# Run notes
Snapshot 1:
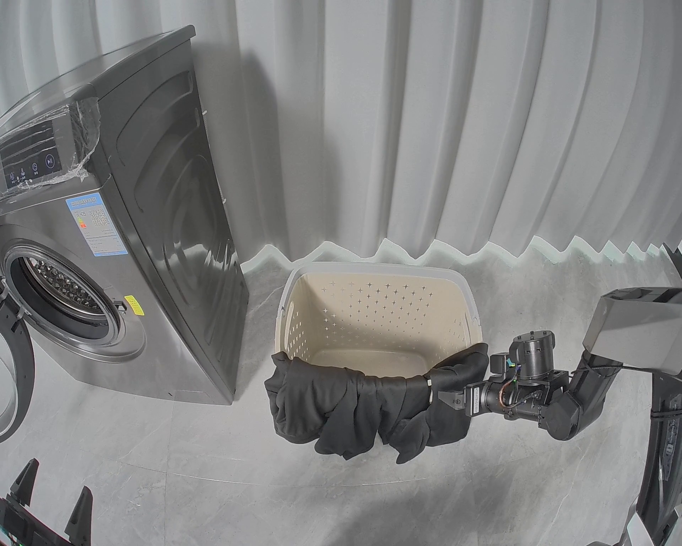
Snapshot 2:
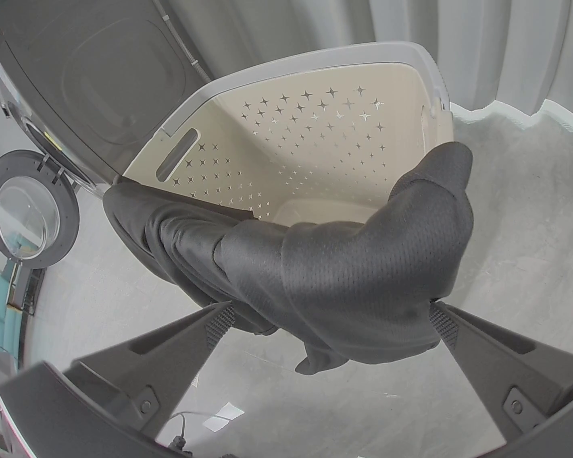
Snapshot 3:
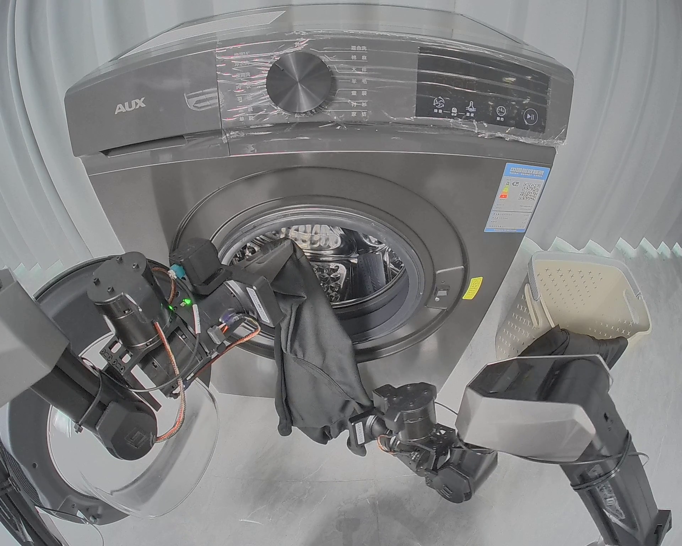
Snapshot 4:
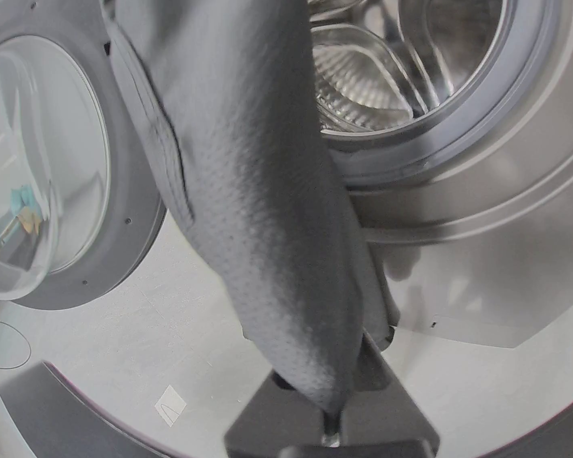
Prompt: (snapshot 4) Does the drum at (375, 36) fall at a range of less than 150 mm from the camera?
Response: Nope.

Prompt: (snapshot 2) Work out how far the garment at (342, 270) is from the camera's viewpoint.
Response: Roughly 75 mm from the viewpoint.

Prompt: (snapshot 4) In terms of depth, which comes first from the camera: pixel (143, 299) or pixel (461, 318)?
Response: Looks like pixel (461, 318).

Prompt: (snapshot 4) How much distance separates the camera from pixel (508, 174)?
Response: It's roughly 86 mm from the lens.

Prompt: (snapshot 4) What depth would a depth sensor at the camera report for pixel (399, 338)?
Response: That's 323 mm.

